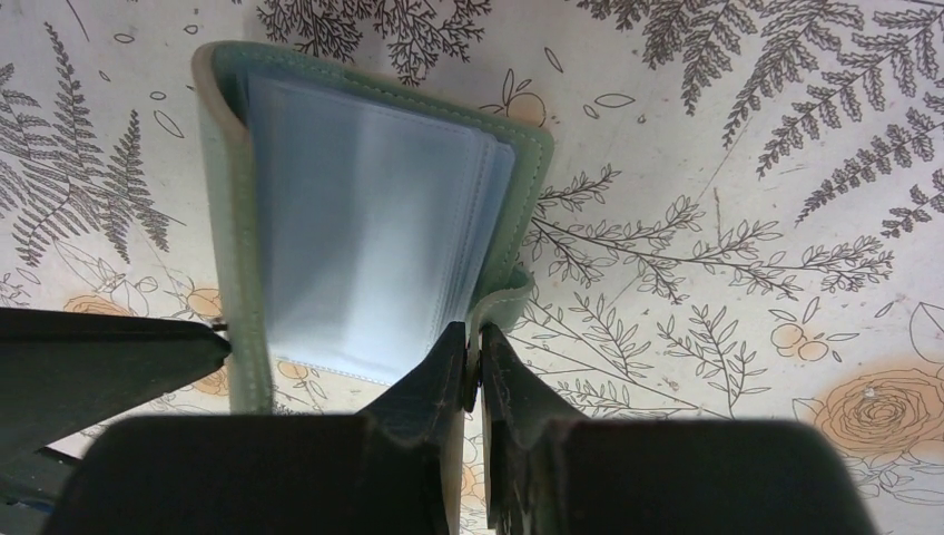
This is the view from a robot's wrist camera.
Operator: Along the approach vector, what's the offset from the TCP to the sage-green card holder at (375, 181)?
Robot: 24 mm
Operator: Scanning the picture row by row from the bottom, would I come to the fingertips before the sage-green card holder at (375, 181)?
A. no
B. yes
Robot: B
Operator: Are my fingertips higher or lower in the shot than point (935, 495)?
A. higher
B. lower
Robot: A
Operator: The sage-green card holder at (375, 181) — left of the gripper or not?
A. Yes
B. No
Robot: A
